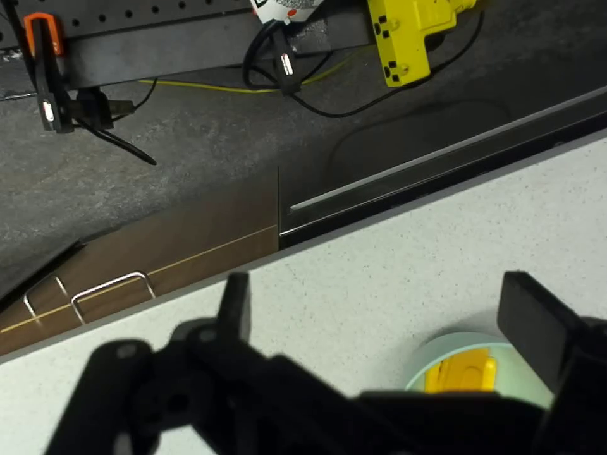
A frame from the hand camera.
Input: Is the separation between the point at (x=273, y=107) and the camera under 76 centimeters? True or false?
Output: false
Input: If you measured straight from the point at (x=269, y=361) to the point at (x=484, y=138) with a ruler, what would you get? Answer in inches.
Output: Straight line: 22.5 inches.
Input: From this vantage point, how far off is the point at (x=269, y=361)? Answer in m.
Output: Looks like 0.098 meters.
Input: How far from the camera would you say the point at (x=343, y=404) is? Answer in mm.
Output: Approximately 86 millimeters.
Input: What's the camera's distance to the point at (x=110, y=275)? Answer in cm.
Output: 71.0 centimeters, roughly.
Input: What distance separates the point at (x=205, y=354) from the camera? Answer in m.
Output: That's 0.107 meters.
